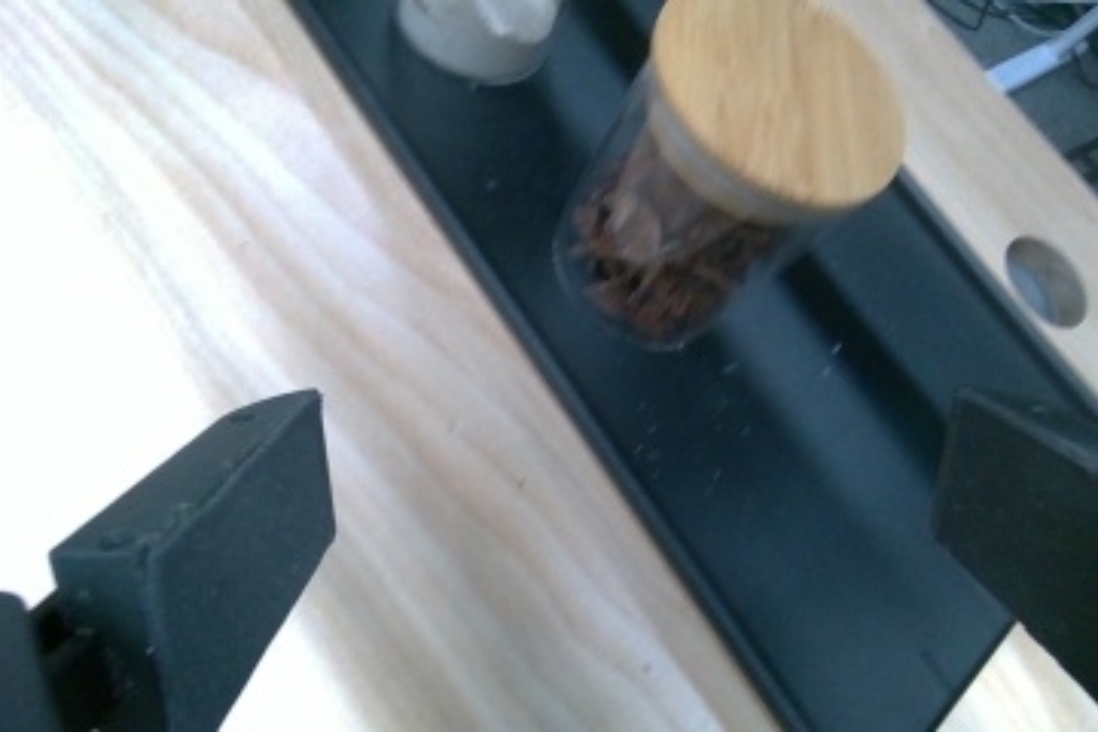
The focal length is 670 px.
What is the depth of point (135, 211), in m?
0.20
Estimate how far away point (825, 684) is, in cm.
19.6
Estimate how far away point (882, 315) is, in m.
0.26
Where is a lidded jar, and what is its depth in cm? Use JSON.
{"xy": [733, 175], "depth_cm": 14.3}
